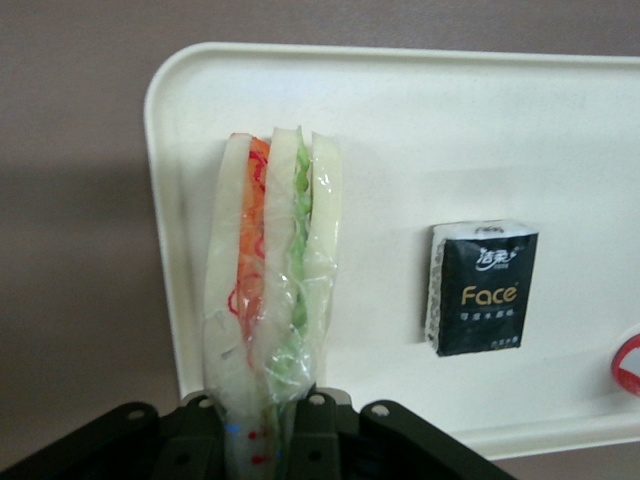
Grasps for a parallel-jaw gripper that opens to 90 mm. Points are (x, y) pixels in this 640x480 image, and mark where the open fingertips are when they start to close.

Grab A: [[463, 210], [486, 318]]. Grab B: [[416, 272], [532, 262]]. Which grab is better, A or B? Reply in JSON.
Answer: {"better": "B", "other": "finger_hits_object"}

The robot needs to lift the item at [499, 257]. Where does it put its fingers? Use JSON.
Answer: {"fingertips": [[429, 351], [439, 218]]}

